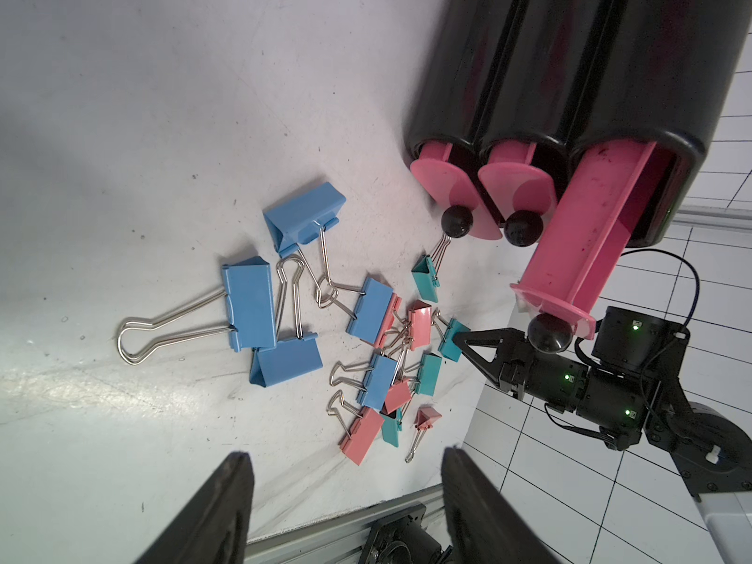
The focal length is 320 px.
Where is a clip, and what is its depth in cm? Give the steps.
Position in the image: (295, 220)
Opposite edges: (272, 236), (345, 200)
Apparent size = √((345 − 272)² + (236 − 200)²) = 81 px
Physical size ≈ 5.3 cm
Distance from the camera = focal length × physical size ÷ apparent size = 320 × 5.3 ÷ 81 = 20.9 cm
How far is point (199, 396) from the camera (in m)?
0.19
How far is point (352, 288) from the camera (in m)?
0.28
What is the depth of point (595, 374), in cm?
33.1
